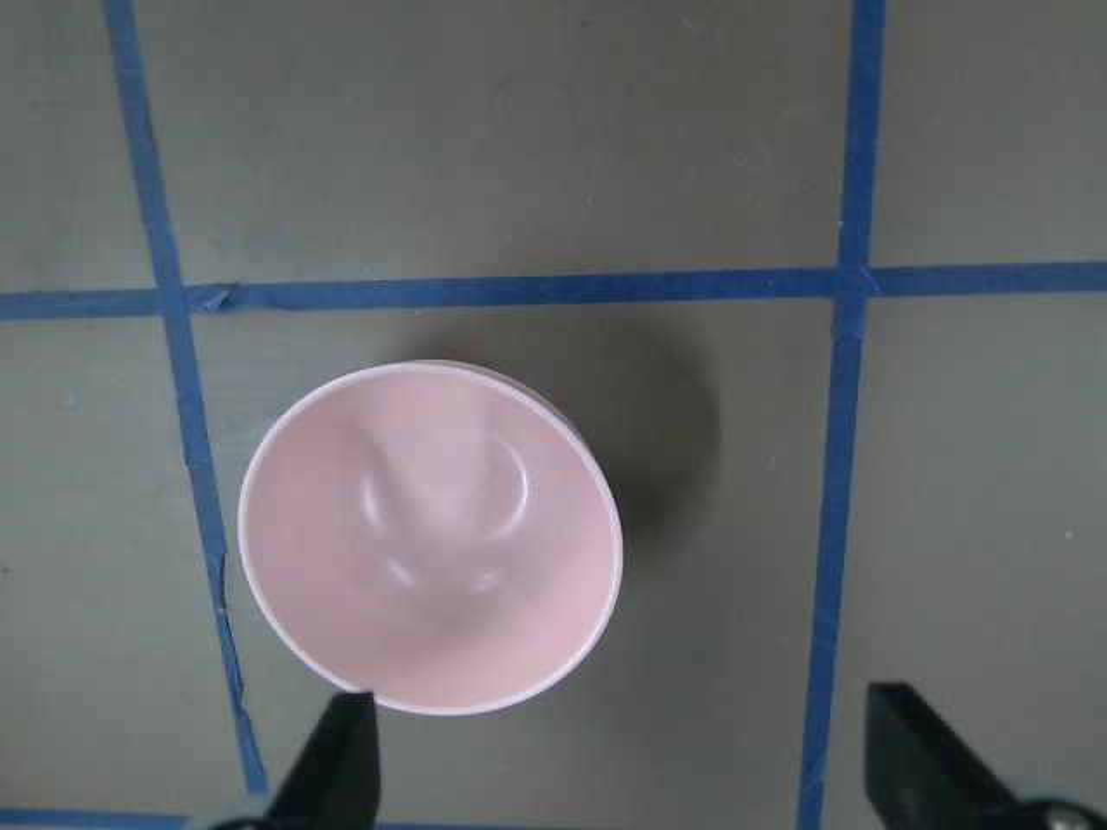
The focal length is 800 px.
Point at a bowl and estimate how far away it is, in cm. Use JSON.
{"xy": [429, 536], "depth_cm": 29.9}
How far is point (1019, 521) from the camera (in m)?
0.283
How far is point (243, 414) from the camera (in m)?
0.295
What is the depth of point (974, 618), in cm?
29.6
